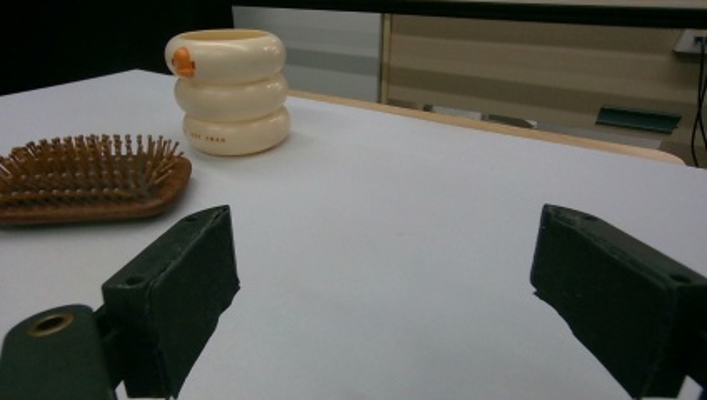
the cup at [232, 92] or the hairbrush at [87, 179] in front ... The hairbrush.
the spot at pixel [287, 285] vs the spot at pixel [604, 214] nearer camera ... The spot at pixel [287, 285].
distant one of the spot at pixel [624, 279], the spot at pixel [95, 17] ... The spot at pixel [95, 17].
